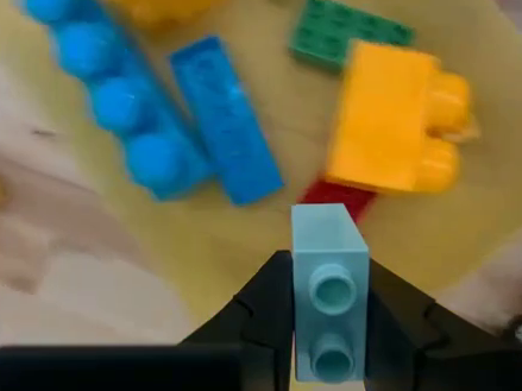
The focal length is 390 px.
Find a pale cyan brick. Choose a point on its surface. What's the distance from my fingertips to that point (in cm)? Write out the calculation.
Where the fingertips would meet: pixel (324, 269), depth ≈ 10.9 cm
Pale cyan brick: pixel (328, 243), depth ≈ 8.5 cm
Ahead = object depth - fingertip depth = 8.5 - 10.9 = -2.4 cm
Right of the fingertips ≈ -0.1 cm
Down from the fingertips ≈ -1.0 cm
Distance = sqrt(ahead^2 + right^2 + down^2) = sqrt((-2.4)^2 + (-0.1)^2 + (-1.0)^2) = 2.6 cm
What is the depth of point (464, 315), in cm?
22.9
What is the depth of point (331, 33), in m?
0.207
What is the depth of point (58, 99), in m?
0.247
